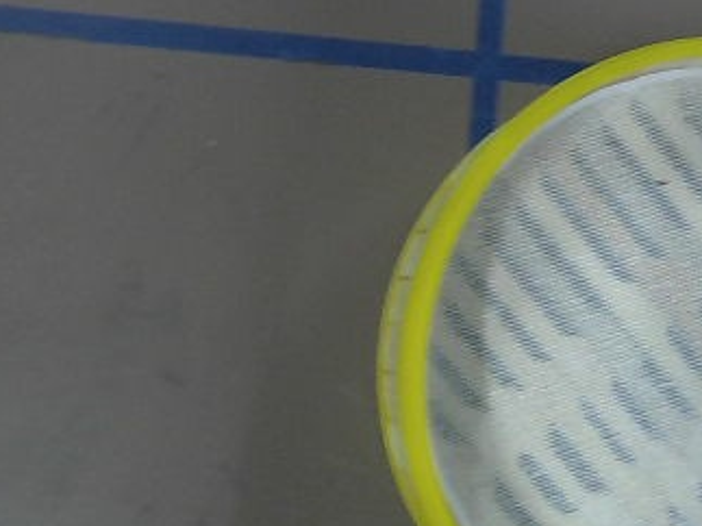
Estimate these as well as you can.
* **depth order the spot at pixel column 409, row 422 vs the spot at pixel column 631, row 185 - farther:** the spot at pixel column 631, row 185
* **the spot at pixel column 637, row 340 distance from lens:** 36cm
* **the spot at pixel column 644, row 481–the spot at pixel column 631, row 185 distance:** 11cm
